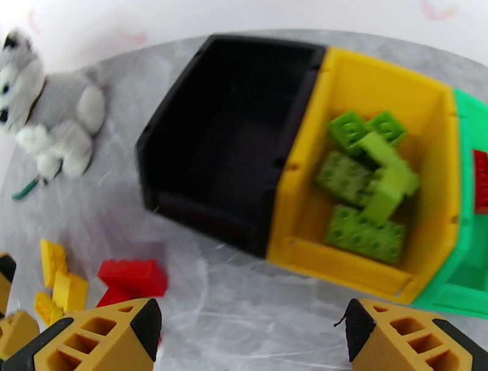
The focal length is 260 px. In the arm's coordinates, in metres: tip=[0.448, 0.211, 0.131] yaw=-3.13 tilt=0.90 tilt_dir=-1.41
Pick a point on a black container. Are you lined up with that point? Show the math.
Black container: at (214, 146)
Spot straight below the gripper: (280, 302)
Gap right in the picture ≈ -0.060 m
Gap up in the picture ≈ 0.153 m
Picture right, in the arm's axes = (cos(yaw), sin(yaw)) = (cos(-3.13), sin(-3.13)) = (-1.000, -0.012)
Picture up, in the arm's axes = (-sin(yaw), cos(yaw)) = (0.012, -1.000)
Move = gap right × picture right + gap up × picture up = -0.060 × (-1.000, -0.012) + 0.153 × (0.012, -1.000) = (0.062, -0.152) m
Target = tip + move = (0.448, 0.211) + (0.062, -0.152) = (0.510, 0.059) m
Distance to move = √(0.062² + (-0.152)²) = 0.164 m
Lined up (within 0.02 m)? 0.164 ≥ 0.02, so no
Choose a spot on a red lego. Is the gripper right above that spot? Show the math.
Red lego: at (141, 279)
Spot straight below the gripper: (280, 302)
Gap right in the picture ≈ -0.112 m
Gap up in the picture ≈ 0.015 m
Picture right, in the arm's axes = (cos(yaw), sin(yaw)) = (cos(-3.13), sin(-3.13)) = (-1.000, -0.012)
Picture up, in the arm's axes = (-sin(yaw), cos(yaw)) = (0.012, -1.000)
Move = gap right × picture right + gap up × picture up = -0.112 × (-1.000, -0.012) + 0.015 × (0.012, -1.000) = (0.112, -0.014) m
Target = tip + move = (0.448, 0.211) + (0.112, -0.014) = (0.560, 0.197) m
Distance to move = √(0.112² + (-0.014)²) = 0.113 m
Lined up (within 0.02 m)? 0.113 ≥ 0.02, so no
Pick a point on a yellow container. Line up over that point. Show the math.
Yellow container: at (368, 85)
Spot straight below the gripper: (280, 302)
Gap right in the picture ≈ 0.095 m
Gap up in the picture ≈ 0.170 m
Picture right, in the arm's axes = (cos(yaw), sin(yaw)) = (cos(-3.13), sin(-3.13)) = (-1.000, -0.012)
Picture up, in the arm's axes = (-sin(yaw), cos(yaw)) = (0.012, -1.000)
Move = gap right × picture right + gap up × picture up = 0.095 × (-1.000, -0.012) + 0.170 × (0.012, -1.000) = (-0.093, -0.171) m
Target = tip + move = (0.448, 0.211) + (-0.093, -0.171) = (0.355, 0.040) m
Distance to move = √((-0.093)² + (-0.171)²) = 0.195 m
Already lined up (within 0.02 m)? 0.195 ≥ 0.02, so no
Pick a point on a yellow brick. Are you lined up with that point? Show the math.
Yellow brick: at (70, 291)
Spot straight below the gripper: (280, 302)
Gap right in the picture ≈ -0.219 m
Gap up in the picture ≈ -0.012 m (measured parallel to the ground, though from here the point appears above the landing spot)
Picture right, in the arm's axes = (cos(yaw), sin(yaw)) = (cos(-3.13), sin(-3.13)) = (-1.000, -0.012)
Picture up, in the arm's axes = (-sin(yaw), cos(yaw)) = (0.012, -1.000)
Move = gap right × picture right + gap up × picture up = -0.219 × (-1.000, -0.012) + (-0.012) × (0.012, -1.000) = (0.219, 0.015) m
Target = tip + move = (0.448, 0.211) + (0.219, 0.015) = (0.667, 0.226) m
Distance to move = √(0.219² + 0.015²) = 0.220 m
Lined up (within 0.02 m)? 0.220 ≥ 0.02, so no
